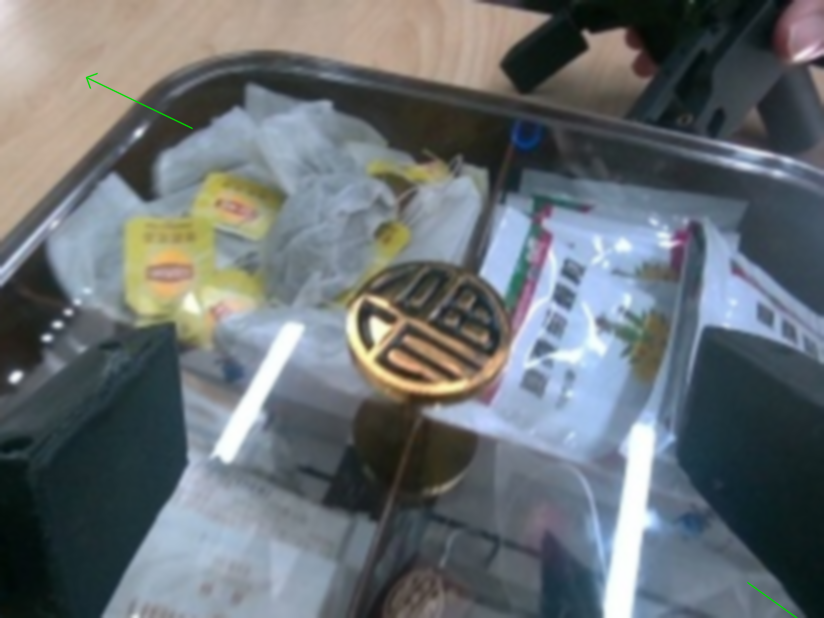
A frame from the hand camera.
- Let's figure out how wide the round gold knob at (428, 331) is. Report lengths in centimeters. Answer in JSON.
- {"answer_cm": 3.2}
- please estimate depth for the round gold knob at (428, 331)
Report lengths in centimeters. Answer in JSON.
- {"answer_cm": 12.0}
